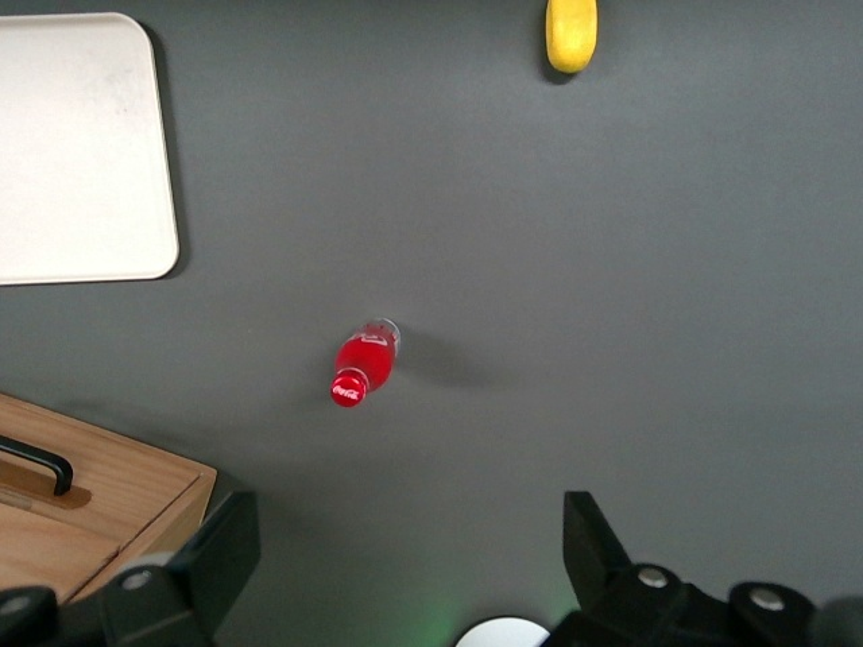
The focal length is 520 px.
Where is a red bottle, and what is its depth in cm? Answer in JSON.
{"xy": [367, 356], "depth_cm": 46.9}
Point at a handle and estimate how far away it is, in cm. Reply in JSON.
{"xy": [16, 448], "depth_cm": 49.9}
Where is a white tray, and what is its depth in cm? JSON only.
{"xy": [85, 182], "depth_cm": 56.6}
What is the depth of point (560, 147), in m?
0.558
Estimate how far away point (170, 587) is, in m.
0.099
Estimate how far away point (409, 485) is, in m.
0.628
